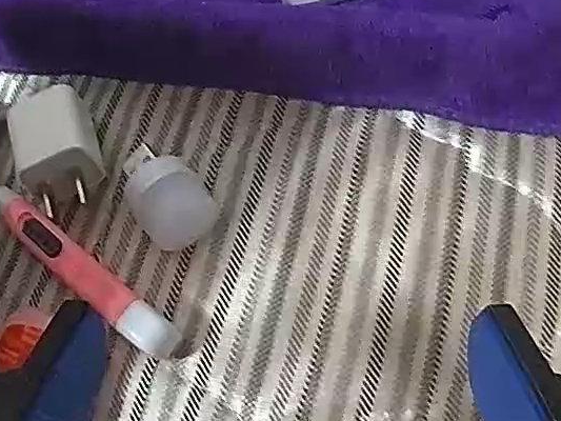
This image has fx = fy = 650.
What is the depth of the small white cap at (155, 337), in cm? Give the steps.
Actual size ≈ 1.8 cm
Edges: (123, 311), (174, 352)
Size in pixels = √((174 − 123)² + (352 − 311)²) = 65 px
Depth = focal length × actual size ÷ size in pixels = 650 × 1.8 ÷ 65 = 18.0 cm
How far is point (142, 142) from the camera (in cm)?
22.3
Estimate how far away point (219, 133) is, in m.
0.221
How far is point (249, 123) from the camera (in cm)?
22.0
